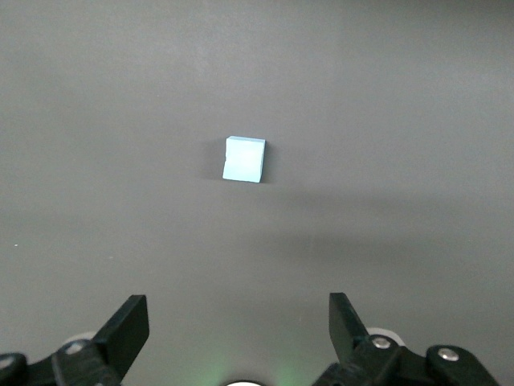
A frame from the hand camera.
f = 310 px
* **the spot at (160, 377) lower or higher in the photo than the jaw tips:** lower
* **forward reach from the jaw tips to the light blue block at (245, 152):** 12.6 in
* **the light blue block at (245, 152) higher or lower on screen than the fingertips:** higher
